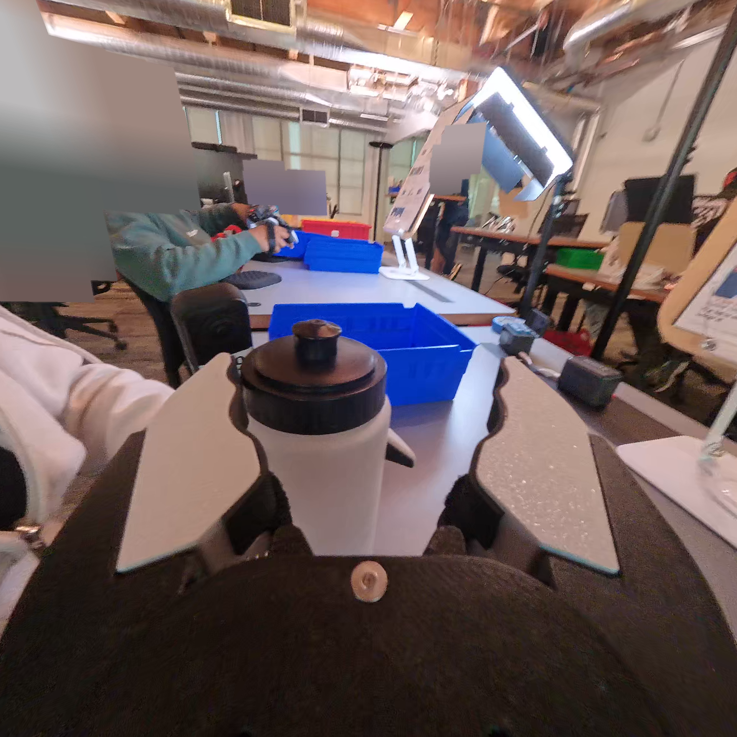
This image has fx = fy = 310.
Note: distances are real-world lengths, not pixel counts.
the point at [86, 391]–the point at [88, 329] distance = 7.8 ft
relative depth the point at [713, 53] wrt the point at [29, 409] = 10.5 ft
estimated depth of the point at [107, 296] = 10.2 ft
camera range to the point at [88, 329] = 6.7 ft
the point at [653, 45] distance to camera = 11.2 ft
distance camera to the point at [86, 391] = 1.0 ft
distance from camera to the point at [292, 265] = 4.1 ft
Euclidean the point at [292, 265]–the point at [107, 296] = 9.8 ft
